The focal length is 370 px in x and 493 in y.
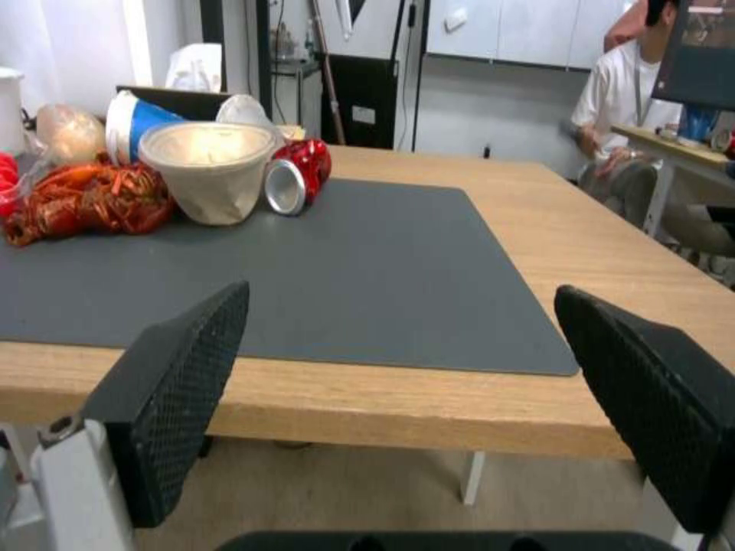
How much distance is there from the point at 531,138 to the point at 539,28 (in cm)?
71.5

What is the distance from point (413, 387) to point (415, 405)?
13 millimetres

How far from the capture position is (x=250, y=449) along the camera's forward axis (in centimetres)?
115.1

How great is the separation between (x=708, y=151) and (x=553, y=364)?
4.104ft

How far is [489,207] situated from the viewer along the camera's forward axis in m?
0.540

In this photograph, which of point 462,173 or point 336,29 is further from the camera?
point 336,29

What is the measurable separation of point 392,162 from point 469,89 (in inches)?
93.60

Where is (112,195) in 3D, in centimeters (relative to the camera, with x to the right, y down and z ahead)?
(-26.7, -6.3, 38.0)

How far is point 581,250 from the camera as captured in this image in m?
0.432

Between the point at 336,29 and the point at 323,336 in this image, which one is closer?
the point at 323,336

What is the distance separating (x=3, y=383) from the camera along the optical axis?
219mm

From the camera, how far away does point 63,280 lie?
31.1 cm

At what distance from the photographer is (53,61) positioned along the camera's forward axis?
0.749m

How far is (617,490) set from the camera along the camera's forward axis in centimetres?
113.1

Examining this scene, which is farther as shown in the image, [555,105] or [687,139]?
[555,105]

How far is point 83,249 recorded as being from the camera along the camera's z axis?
35.7 centimetres

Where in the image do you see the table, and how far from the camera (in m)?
[429,406], 0.229 m

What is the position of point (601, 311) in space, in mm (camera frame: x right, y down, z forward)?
(62, 7, 100)
